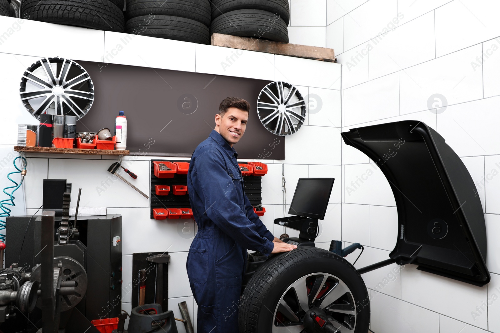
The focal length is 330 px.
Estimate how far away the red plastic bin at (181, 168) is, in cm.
266.4
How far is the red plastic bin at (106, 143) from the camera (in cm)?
252.9
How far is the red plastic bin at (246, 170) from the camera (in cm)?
291.8
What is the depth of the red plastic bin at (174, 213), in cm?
273.4
